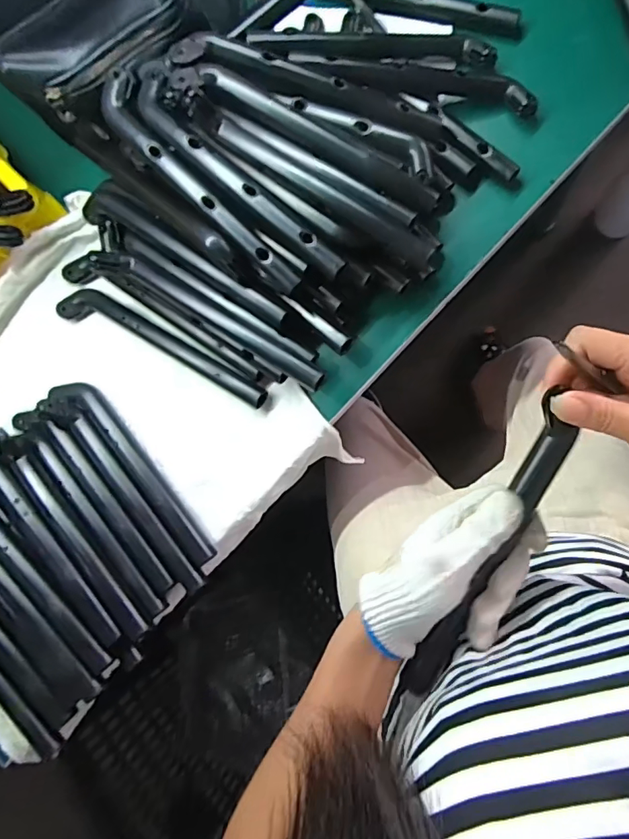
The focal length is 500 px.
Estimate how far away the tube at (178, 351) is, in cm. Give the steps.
Opposite edges: (62, 299), (267, 394)
Actual size ≈ 23.3 cm
Size in the image = √((267 - 62)² + (394 - 299)²) = 226 px
Depth = focal length × actual size / size in the image = 500 × 23.3 / 226 = 51.5 cm
